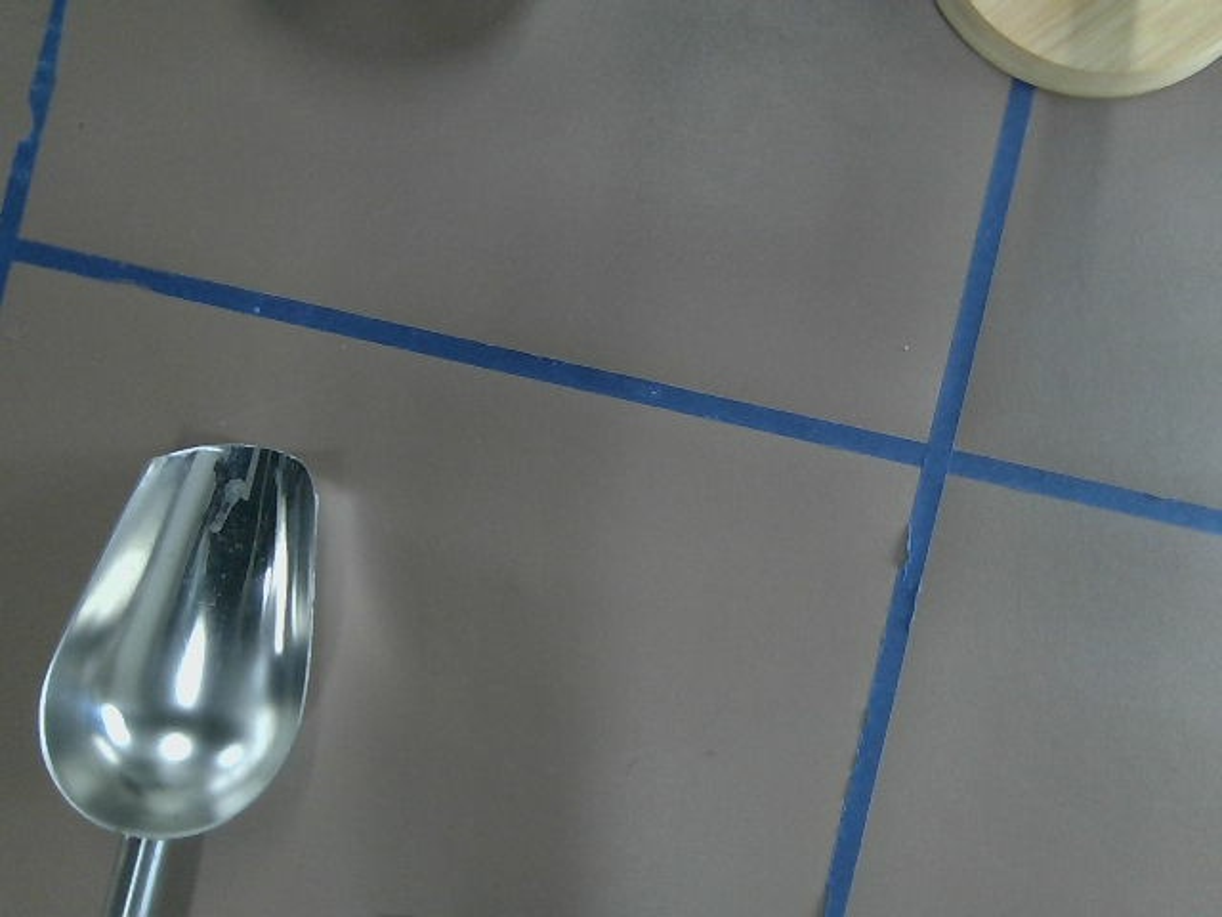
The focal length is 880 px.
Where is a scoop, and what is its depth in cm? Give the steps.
Location: (172, 702)
Edge pixels: (109, 828), (290, 457)
Span in pixels = sqrt((290 - 109)^2 + (828 - 457)^2) = 413 px
Actual span ≈ 15.0 cm
Distance from the camera = focal length * actual span / span in pixels = 880 * 15.0 / 413 = 32.0 cm
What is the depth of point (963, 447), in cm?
36.2
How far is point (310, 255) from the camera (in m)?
0.371
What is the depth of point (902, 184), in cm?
36.4
